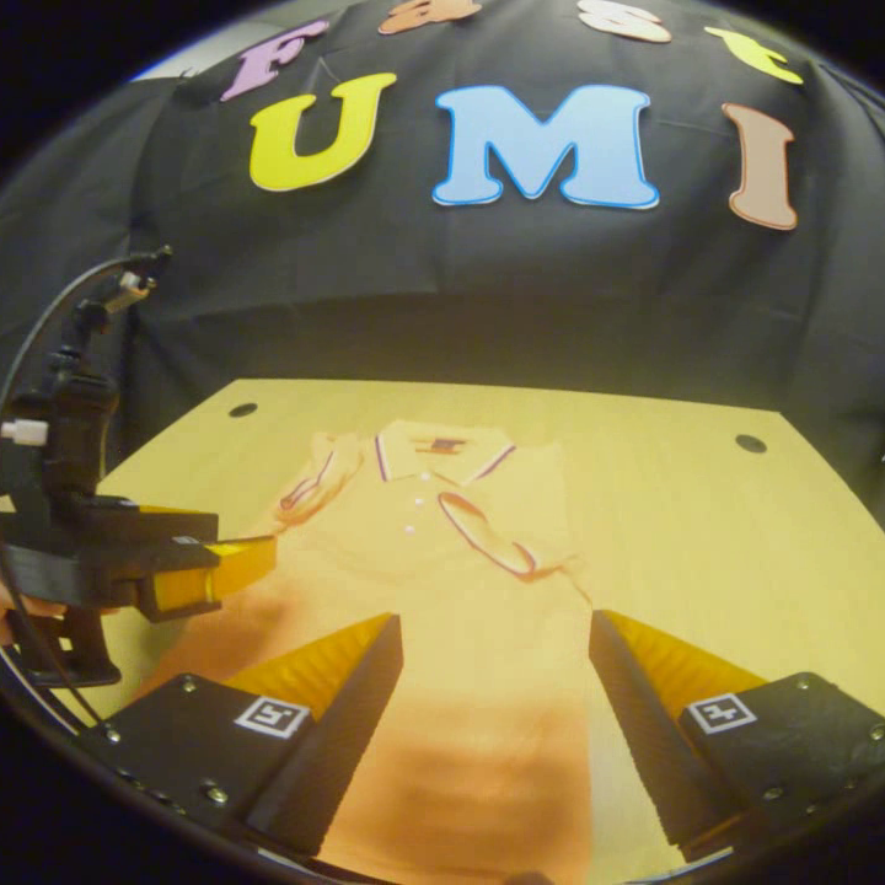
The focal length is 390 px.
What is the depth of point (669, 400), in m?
0.642
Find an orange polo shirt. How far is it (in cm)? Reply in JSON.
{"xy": [420, 526], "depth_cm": 36.2}
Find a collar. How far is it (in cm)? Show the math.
Pixel: (459, 452)
Edge pixels: (377, 449), (504, 458)
Apparent span = √((504 − 377)² + (458 − 449)²) = 127 px
True span ≈ 15.7 cm
Depth = focal length × true span ÷ apparent span = 390 × 15.7 ÷ 127 = 48.2 cm
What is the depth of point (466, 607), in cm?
28.4
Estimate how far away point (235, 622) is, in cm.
23.7
